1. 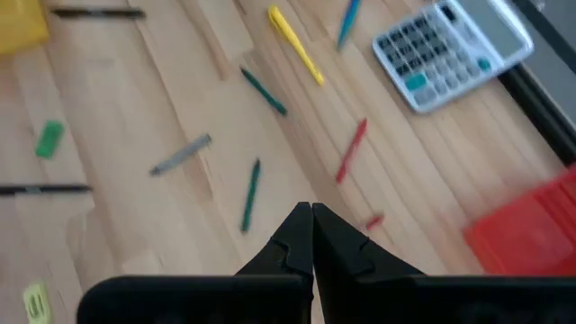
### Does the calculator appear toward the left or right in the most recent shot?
right

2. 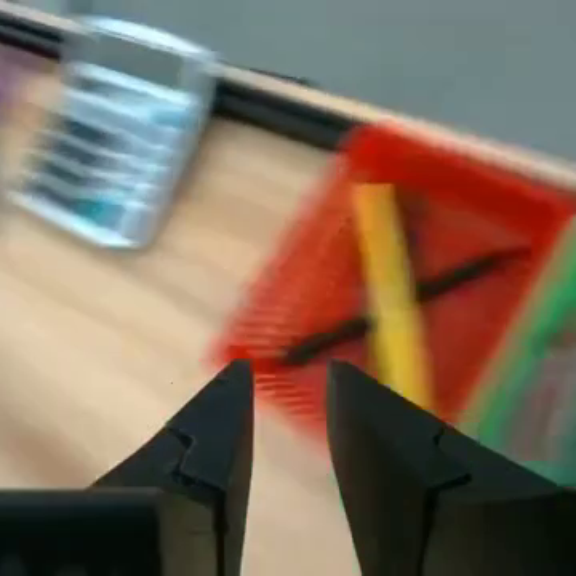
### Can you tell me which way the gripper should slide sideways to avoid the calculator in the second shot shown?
right

